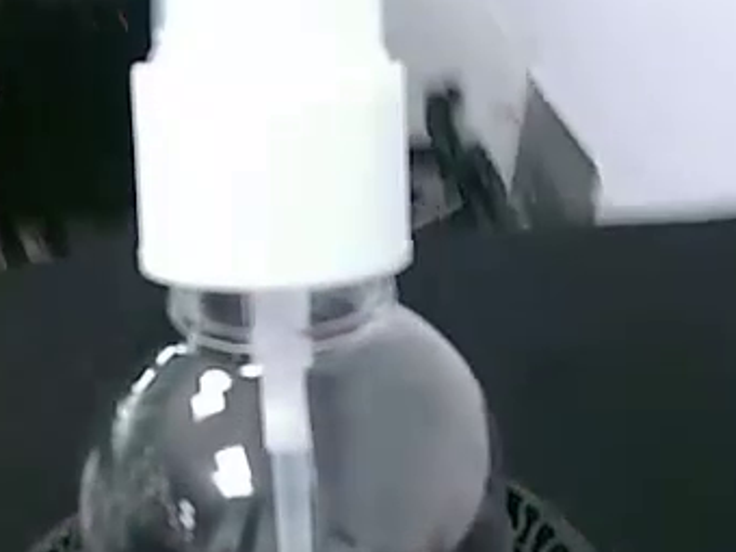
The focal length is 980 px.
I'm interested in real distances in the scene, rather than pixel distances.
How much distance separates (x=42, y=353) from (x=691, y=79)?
0.639 metres

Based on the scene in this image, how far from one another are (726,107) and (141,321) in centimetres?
57.6

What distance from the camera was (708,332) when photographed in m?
0.358

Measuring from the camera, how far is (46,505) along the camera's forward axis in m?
0.304

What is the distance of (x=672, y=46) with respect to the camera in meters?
0.845

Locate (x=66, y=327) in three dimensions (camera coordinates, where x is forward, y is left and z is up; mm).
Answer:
(364, 112, -19)

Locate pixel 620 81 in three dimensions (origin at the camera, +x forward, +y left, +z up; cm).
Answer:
(93.2, -23.5, 18.1)

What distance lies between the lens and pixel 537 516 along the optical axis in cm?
11.3

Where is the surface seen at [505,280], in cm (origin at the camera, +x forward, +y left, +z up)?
(38.2, -5.3, -0.2)

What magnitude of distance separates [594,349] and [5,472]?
206mm

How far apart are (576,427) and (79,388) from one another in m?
0.172

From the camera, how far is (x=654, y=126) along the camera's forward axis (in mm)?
887

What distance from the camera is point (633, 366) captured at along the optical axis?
34.6cm

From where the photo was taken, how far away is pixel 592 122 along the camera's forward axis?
0.994 m

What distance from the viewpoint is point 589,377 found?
0.342 metres

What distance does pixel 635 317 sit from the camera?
36.5 cm

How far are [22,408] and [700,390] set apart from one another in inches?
9.15
